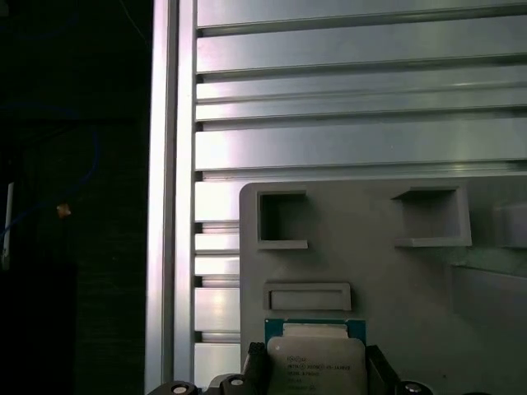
Width of the grey plastic holder @ (281,295) please.
about 1.7 centimeters

The grey plastic holder @ (281,295) — how long is it?
about 5.6 centimeters

